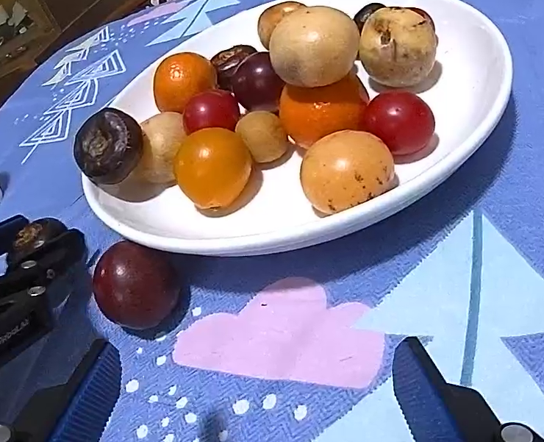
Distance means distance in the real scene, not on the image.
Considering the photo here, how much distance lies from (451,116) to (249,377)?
161mm

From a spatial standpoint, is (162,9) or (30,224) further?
(162,9)

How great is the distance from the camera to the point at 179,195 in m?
0.248

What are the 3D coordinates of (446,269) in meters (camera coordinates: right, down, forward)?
(0.070, 0.019, 0.172)

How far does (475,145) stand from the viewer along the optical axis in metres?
0.163

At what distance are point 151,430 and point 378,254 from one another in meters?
0.120

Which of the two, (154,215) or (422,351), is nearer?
(422,351)

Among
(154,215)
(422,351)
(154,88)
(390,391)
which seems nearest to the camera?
(422,351)

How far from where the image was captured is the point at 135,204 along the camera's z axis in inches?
9.57

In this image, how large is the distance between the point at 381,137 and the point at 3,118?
516mm

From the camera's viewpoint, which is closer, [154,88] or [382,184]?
[382,184]

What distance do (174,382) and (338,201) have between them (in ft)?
0.331

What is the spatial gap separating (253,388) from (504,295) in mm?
103

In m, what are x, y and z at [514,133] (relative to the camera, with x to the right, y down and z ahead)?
(0.125, -0.045, 0.207)

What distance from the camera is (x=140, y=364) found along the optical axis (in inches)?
7.53

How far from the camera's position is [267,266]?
204 mm

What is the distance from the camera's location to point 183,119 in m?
0.251

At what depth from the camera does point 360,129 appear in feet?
0.673

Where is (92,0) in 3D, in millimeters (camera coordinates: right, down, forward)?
(-533, -664, 1166)

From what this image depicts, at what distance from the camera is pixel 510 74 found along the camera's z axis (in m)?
0.183

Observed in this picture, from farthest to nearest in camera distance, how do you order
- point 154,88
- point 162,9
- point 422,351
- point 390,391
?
point 162,9 → point 154,88 → point 390,391 → point 422,351

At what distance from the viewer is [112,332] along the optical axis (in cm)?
20.9

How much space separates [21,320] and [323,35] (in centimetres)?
17.2
